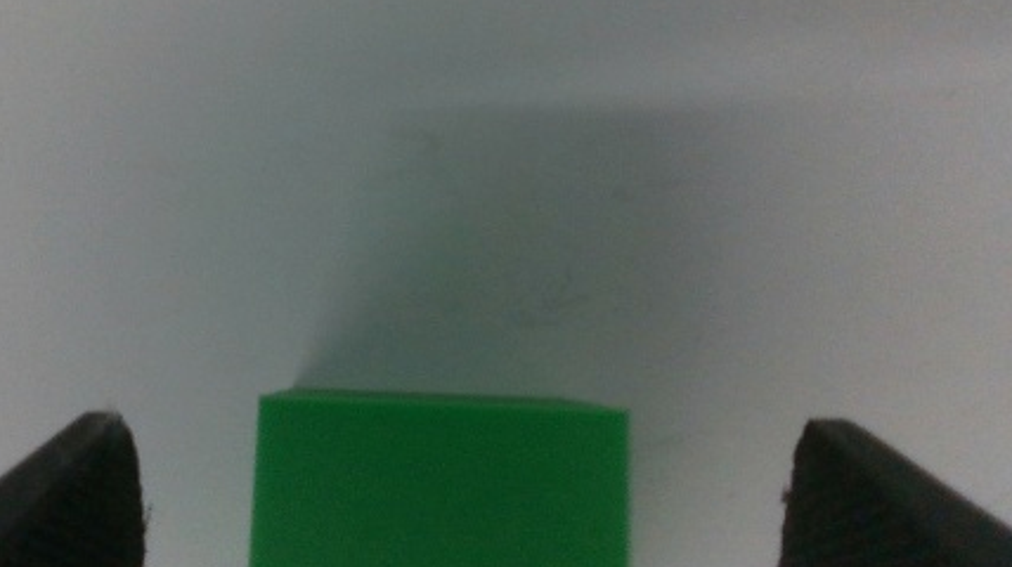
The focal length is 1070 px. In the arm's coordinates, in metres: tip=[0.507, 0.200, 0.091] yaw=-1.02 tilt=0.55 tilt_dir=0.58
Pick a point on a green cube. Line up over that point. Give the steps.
Green cube: at (440, 502)
Going straight down, the gripper lands at: (460, 478)
Gap right in the picture ≈ -0.003 m
Gap up in the picture ≈ -0.003 m
Picture right, in the arm's axes = (cos(yaw), sin(yaw)) = (cos(-1.02), sin(-1.02)) = (0.523, -0.852)
Picture up, in the arm's axes = (-sin(yaw), cos(yaw)) = (0.852, 0.523)
Move = gap right * picture right + gap up * picture up = -0.003 * (0.523, -0.852) + (-0.003) * (0.852, 0.523) = (-0.004, 0.001) m
Target = tip + move = (0.507, 0.200) + (-0.004, 0.001) = (0.503, 0.201) m
Distance to move = sqrt((-0.004)^2 + 0.001^2) = 0.004 m
Already lined up (within 0.02 m)? 0.004 < 0.02, so yes
